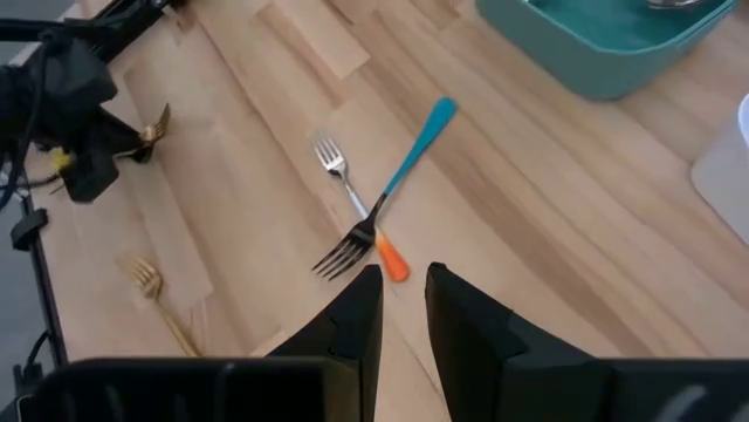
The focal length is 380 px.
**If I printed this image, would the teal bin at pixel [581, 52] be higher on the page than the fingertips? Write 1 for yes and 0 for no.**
1

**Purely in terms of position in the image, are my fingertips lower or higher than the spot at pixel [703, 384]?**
higher

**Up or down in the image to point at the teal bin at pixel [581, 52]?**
up

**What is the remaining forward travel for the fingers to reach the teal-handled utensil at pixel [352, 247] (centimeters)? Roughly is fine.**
21

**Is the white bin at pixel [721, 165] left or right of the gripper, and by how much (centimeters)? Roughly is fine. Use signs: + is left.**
-21

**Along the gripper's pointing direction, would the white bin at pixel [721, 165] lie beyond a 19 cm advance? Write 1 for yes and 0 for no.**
0

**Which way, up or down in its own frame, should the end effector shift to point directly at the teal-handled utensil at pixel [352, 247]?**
down

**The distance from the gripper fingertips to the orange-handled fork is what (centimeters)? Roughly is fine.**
30

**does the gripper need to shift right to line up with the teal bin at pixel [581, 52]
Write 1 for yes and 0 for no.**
1

